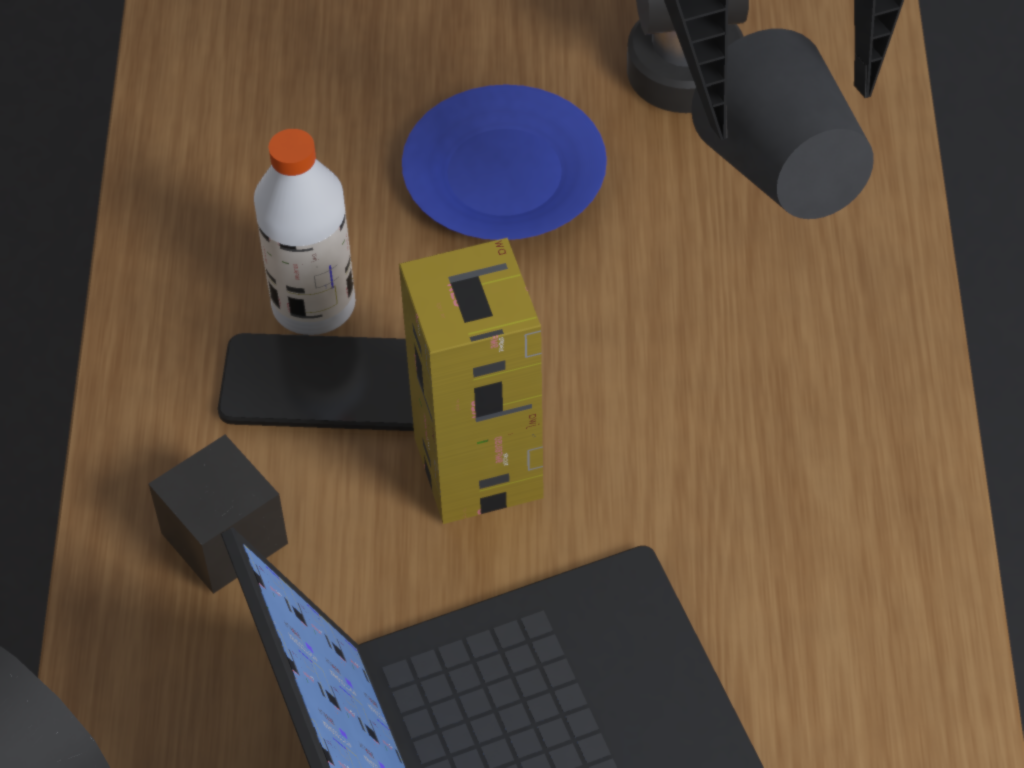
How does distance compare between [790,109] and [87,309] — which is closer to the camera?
[790,109]

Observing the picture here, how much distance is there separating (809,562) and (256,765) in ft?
1.261

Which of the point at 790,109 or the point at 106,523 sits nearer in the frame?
the point at 790,109

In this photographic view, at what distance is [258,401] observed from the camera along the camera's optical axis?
1636 millimetres

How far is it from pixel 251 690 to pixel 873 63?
0.554 m

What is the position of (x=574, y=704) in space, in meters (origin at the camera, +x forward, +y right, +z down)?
(1.490, 0.039, 0.202)

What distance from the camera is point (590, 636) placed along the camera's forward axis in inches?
59.82

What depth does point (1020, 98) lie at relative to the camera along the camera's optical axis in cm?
276.9

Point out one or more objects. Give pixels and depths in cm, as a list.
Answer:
- plate (504, 162): 176.4 cm
- cube (216, 506): 152.4 cm

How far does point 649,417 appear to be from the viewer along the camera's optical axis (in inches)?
64.27

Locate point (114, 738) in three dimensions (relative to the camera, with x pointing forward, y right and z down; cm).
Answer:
(149.7, -25.1, 22.4)

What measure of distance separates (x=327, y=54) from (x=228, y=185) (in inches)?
5.83

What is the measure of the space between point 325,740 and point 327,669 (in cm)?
10.0

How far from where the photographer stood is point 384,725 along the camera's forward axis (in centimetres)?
146.6

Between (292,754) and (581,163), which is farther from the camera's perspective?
(581,163)

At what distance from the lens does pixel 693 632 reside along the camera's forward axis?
152.0 centimetres

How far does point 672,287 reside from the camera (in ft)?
5.571

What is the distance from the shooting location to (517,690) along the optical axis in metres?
1.498
